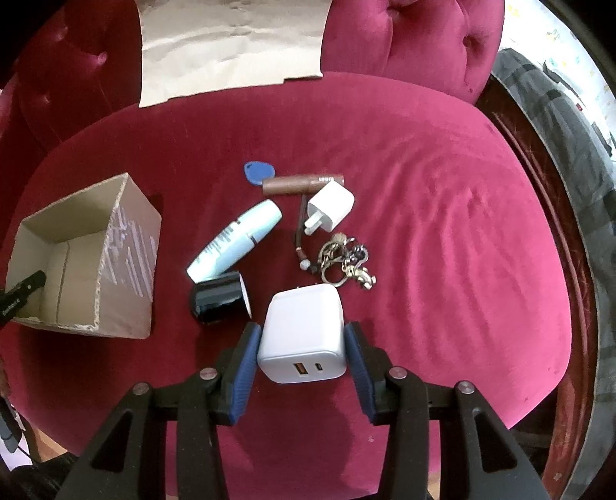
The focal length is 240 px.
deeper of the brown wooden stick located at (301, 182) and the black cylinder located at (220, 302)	the brown wooden stick
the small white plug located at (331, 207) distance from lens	184 millimeters
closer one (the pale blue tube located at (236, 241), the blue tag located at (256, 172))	the pale blue tube
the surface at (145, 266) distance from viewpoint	165 millimeters
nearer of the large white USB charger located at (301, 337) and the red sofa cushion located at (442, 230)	the large white USB charger
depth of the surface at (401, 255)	204 millimeters
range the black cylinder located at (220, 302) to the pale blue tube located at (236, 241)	50 millimeters
